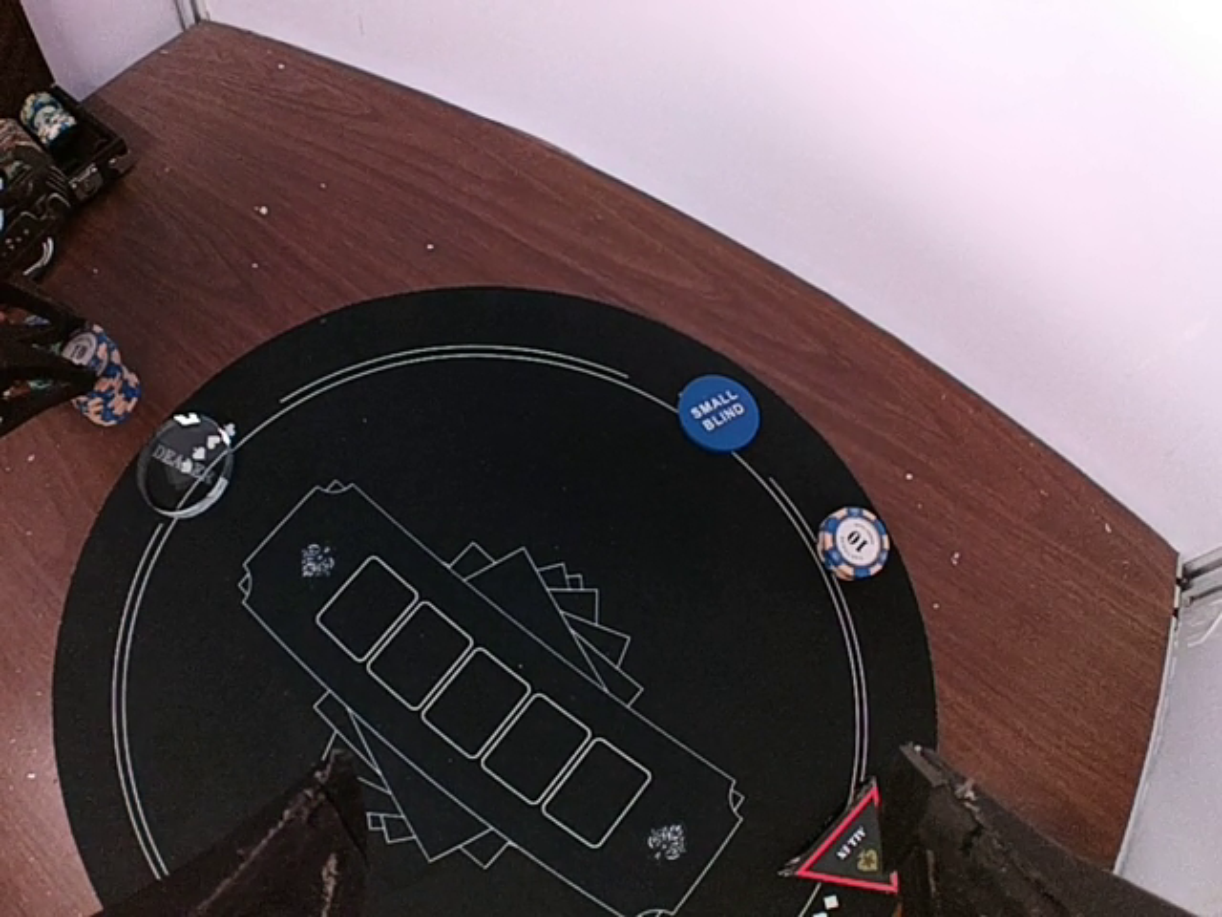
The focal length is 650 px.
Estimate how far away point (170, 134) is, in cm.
42.6
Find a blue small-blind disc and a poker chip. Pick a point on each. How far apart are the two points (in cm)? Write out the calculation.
Blue small-blind disc: at (718, 411), depth: about 36.9 cm
Poker chip: at (854, 543), depth: about 33.4 cm
Offset in the image plane: about 10.1 cm
Depth offset = 36.9 - 33.4 = 3.5 cm
Straight-line distance = sqrt(offset in the image plane^2 + depth offset^2) = sqrt(10.1^2 + 3.5^2) = 10.7 cm
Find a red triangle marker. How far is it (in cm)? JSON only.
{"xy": [846, 858], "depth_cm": 26.4}
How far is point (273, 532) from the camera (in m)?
0.30
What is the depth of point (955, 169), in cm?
32.1
